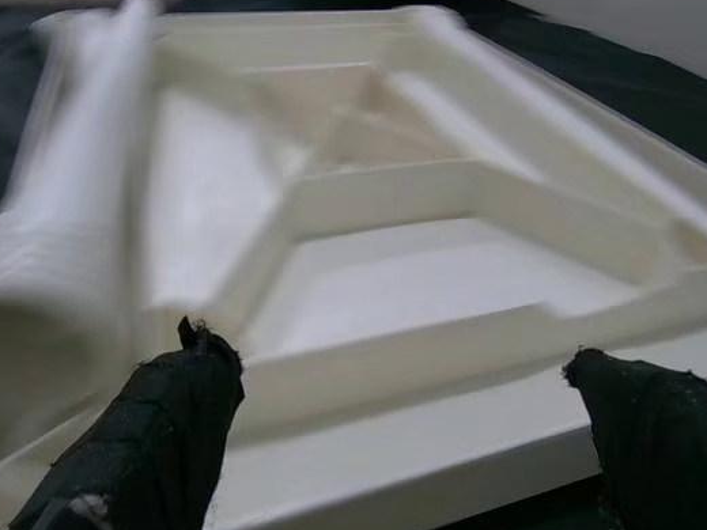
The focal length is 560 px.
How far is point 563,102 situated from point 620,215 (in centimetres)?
13.1

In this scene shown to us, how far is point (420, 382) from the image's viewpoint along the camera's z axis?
0.19 metres

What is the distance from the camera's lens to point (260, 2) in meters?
0.74

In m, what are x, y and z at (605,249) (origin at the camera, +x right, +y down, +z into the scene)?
(0.113, -0.007, 0.245)

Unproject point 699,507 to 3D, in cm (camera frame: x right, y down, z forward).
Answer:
(4.2, 3.0, 6.5)

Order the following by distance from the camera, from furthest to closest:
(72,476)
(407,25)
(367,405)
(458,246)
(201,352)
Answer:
1. (407,25)
2. (458,246)
3. (367,405)
4. (201,352)
5. (72,476)

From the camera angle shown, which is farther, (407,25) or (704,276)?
(407,25)

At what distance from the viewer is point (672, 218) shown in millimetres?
251

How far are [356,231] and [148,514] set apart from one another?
209mm

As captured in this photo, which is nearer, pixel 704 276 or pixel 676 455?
pixel 676 455

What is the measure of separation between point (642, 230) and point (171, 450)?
22.1 centimetres

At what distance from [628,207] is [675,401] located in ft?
0.73

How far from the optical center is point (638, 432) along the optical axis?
7.9 centimetres

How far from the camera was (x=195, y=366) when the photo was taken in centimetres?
8.7

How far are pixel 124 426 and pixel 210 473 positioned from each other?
2.4 centimetres

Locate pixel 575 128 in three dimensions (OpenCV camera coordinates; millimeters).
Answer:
(125, -77, 309)

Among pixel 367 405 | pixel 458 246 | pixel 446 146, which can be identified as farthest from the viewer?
pixel 446 146

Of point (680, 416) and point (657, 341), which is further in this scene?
point (657, 341)

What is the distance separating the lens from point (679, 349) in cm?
20.8

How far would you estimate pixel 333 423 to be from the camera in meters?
0.17

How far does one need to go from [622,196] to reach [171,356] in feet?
0.83

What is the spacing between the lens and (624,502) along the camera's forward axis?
82mm

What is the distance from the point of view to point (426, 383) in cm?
18.7
